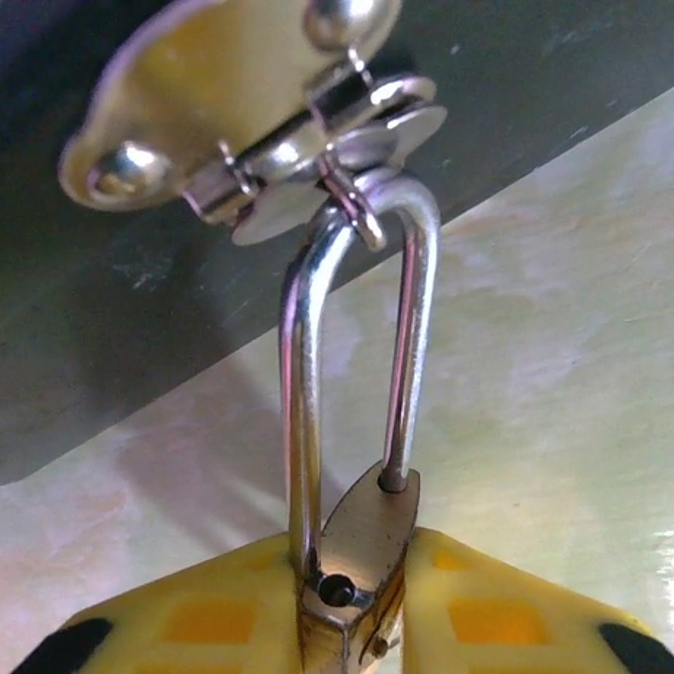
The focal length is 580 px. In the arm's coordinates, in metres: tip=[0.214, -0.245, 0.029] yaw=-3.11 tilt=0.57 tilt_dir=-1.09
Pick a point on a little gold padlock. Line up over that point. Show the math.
Little gold padlock: pixel (365, 540)
Where the gripper would land: (350, 528)
Error right in the picture ~ 0.005 m
Error up in the picture ~ 0.001 m
Picture right, in the arm's axes = (cos(yaw), sin(yaw)) = (cos(-3.11), sin(-3.11)) = (-1.000, -0.032)
Picture up, in the arm's axes = (-sin(yaw), cos(yaw)) = (0.032, -1.000)
Move = error right * picture right + error up * picture up = 0.005 * (-1.000, -0.032) + 0.001 * (0.032, -1.000) = (-0.005, -0.001) m
Target = tip + move = (0.214, -0.245) + (-0.005, -0.001) = (0.209, -0.246) m
Length of the move = sqrt((-0.005)**2 + (-0.001)**2) = 0.005 m
Lined up already (within 0.02 m)? 0.005 < 0.02, so yes
